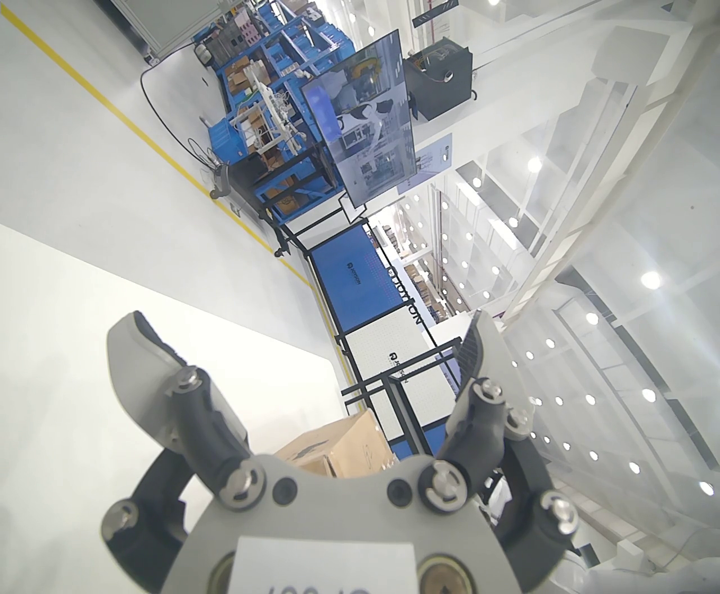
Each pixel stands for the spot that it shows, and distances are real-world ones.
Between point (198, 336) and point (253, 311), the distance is 1647 mm.
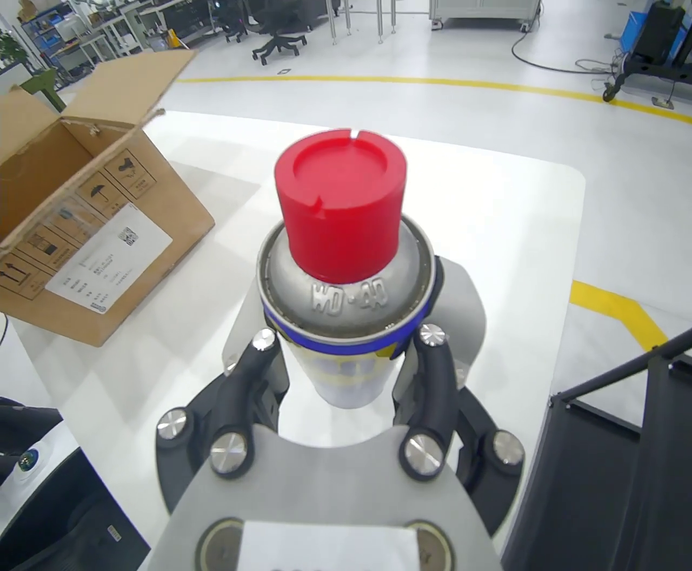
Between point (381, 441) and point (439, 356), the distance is 34 mm.
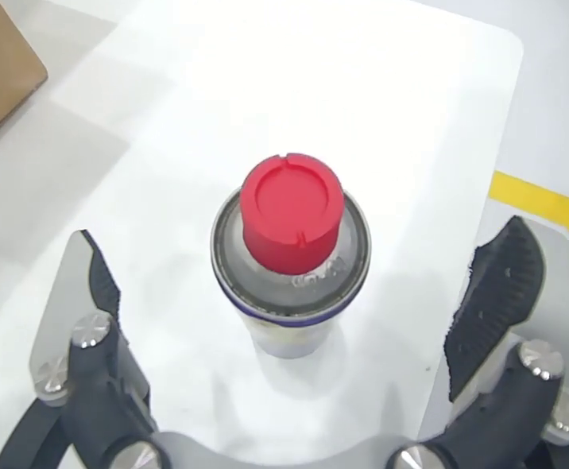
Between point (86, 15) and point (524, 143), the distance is 1194 mm.
